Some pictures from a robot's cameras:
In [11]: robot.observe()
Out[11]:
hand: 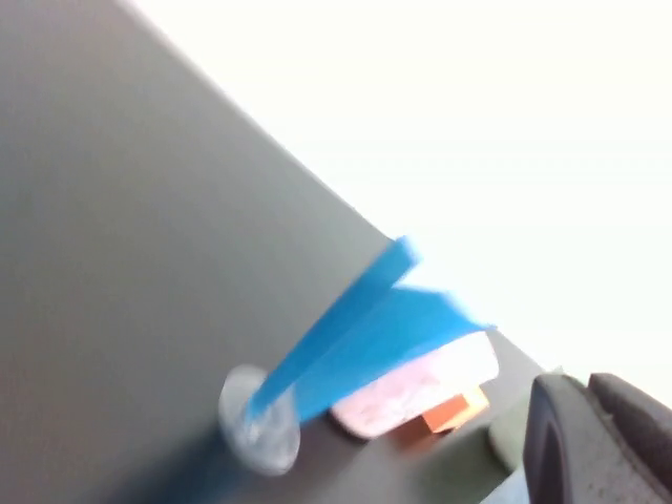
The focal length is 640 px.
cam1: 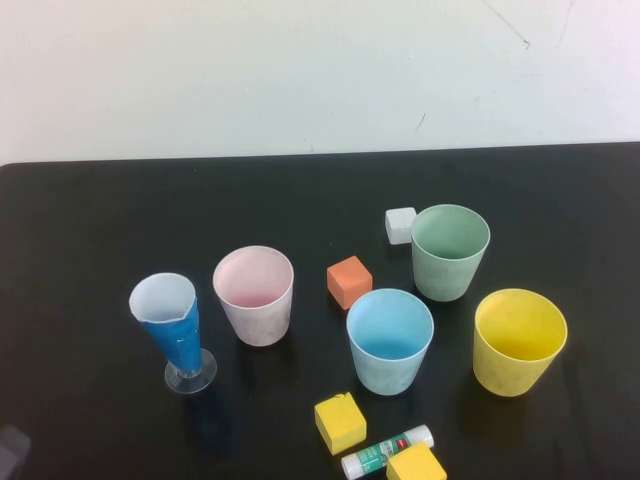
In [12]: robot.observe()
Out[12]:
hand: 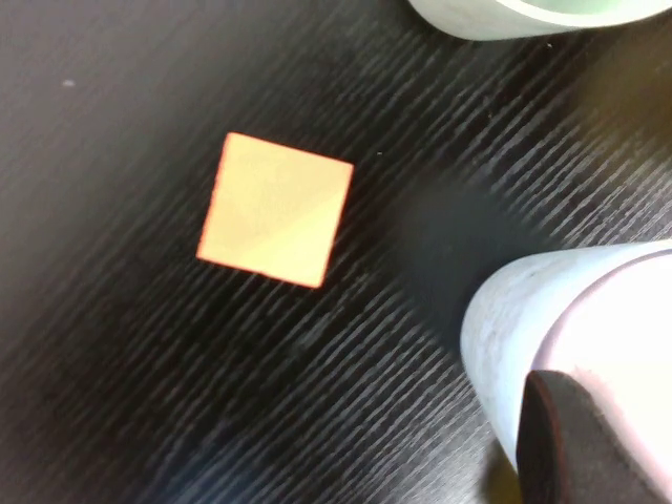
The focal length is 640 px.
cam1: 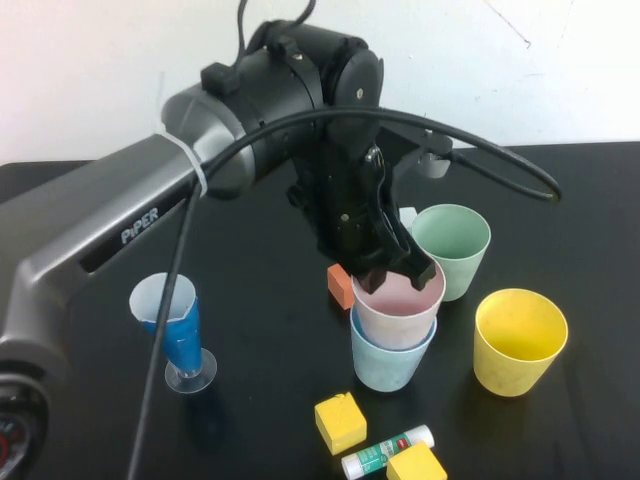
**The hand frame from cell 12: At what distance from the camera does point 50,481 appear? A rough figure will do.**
24 centimeters.

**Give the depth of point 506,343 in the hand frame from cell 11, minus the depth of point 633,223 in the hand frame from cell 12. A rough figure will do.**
54 centimeters.

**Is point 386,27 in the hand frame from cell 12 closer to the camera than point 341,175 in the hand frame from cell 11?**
Yes.

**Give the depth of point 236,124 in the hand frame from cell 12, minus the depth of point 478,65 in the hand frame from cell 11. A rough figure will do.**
-38 centimeters.

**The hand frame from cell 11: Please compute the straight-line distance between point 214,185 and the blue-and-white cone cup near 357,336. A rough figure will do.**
25 centimeters.

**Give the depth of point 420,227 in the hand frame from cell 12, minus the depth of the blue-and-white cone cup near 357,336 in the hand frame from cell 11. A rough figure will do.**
-5 centimeters.

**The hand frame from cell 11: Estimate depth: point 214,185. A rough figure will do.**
50 centimeters.

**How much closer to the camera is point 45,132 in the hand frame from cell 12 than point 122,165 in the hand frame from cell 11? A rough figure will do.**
19 centimeters.

